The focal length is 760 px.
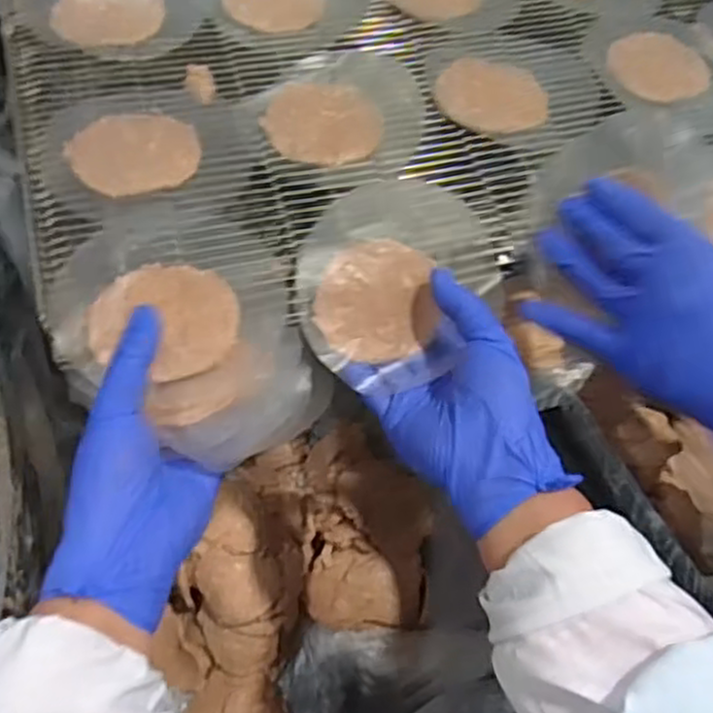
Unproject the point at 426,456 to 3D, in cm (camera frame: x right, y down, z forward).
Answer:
(3.6, 5.1, 38.5)

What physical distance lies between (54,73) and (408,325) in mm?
284

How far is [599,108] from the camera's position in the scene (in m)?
0.507

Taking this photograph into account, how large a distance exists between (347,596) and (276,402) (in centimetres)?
28.1

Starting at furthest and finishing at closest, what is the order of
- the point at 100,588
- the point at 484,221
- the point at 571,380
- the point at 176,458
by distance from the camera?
1. the point at 571,380
2. the point at 484,221
3. the point at 176,458
4. the point at 100,588

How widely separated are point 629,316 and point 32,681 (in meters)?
0.314

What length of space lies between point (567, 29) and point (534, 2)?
0.037 m

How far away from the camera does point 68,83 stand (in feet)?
1.619

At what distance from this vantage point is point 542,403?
0.520 meters

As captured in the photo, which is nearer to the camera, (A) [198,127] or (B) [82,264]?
(B) [82,264]

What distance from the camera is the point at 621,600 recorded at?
315 mm

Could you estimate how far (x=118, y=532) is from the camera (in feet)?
1.108

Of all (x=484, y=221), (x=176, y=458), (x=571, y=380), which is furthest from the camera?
(x=571, y=380)

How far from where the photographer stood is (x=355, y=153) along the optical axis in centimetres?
47.9

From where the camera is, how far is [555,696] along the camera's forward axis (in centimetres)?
31.2

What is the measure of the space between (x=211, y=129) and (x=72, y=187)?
9.2 centimetres

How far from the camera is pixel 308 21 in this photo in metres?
0.539

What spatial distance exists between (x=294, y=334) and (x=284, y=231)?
67mm

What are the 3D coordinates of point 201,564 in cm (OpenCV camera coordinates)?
(-12.2, 16.5, 60.3)

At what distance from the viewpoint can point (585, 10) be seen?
0.570 meters

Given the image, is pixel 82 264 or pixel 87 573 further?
pixel 82 264

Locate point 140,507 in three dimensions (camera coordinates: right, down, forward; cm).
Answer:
(-9.9, 6.9, 34.9)

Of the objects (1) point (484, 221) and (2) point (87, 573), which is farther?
(1) point (484, 221)
